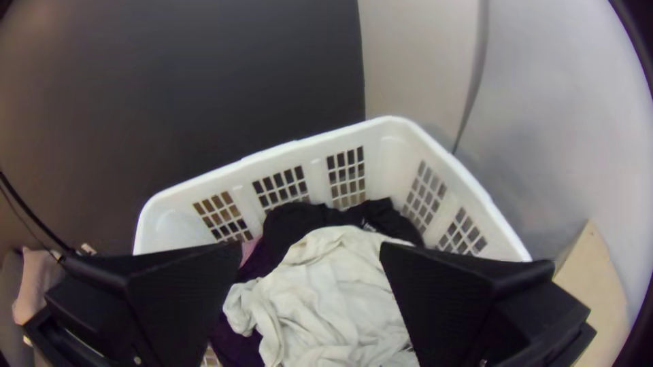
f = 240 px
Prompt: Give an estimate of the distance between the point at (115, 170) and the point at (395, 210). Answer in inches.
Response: 39.4 inches

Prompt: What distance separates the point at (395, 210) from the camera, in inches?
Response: 19.4 inches

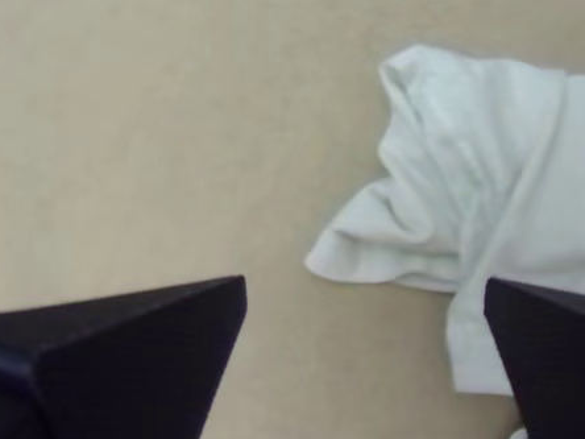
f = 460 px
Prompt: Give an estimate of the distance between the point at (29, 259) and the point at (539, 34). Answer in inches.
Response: 12.3 inches

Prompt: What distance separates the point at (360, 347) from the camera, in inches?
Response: 7.6 inches

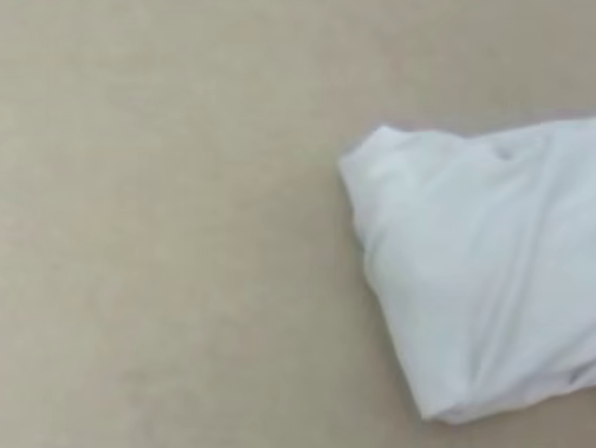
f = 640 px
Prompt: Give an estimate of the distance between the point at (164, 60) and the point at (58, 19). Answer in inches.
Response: 2.8 inches

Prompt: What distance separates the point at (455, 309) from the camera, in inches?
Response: 10.6 inches

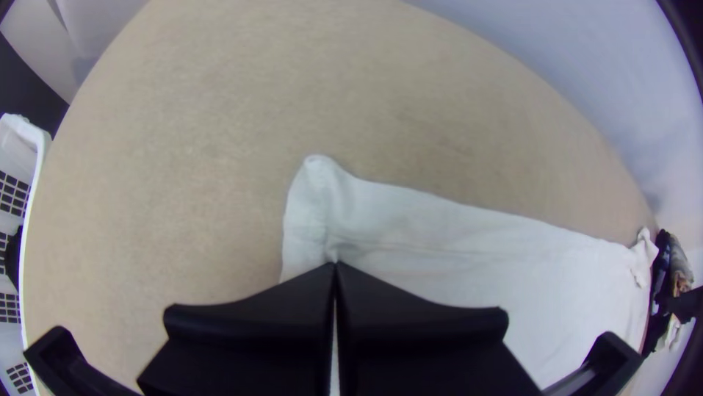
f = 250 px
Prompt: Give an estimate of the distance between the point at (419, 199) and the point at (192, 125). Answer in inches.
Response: 5.2 inches

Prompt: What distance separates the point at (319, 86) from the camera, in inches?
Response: 5.4 inches

